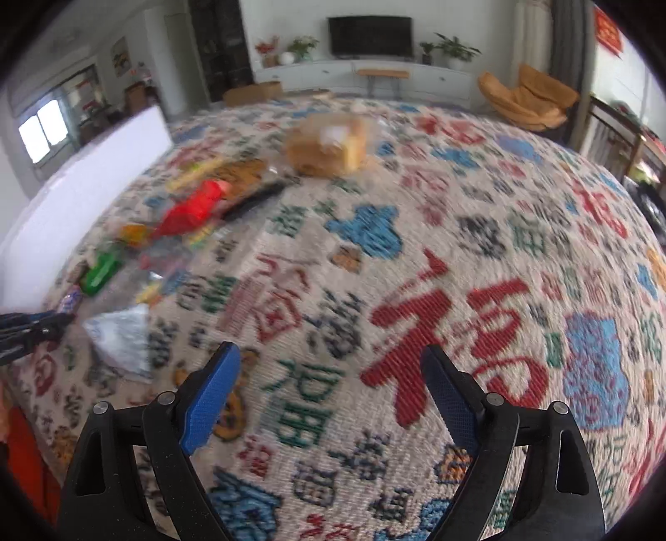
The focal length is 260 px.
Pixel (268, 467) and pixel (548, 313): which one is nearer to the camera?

Measured from the camera, the closer of pixel (268, 467) and pixel (548, 313) is pixel (268, 467).

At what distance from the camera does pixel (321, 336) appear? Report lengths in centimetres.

Along the camera's viewing axis, pixel (321, 336) is 14.2 cm out.

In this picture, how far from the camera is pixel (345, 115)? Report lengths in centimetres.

The distance from the camera to pixel (345, 115) is 23.4 cm.

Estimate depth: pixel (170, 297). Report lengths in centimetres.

Pixel (170, 297) lies at roughly 16.8 cm from the camera.

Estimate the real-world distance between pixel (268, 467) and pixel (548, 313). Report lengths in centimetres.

The distance of pixel (268, 467) from pixel (548, 313) is about 19.9 cm.

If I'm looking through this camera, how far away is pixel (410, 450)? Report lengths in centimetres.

The camera sees pixel (410, 450) at a depth of 9.9 cm.

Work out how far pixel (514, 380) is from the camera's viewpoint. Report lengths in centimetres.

Pixel (514, 380) lies at roughly 11.0 cm from the camera.

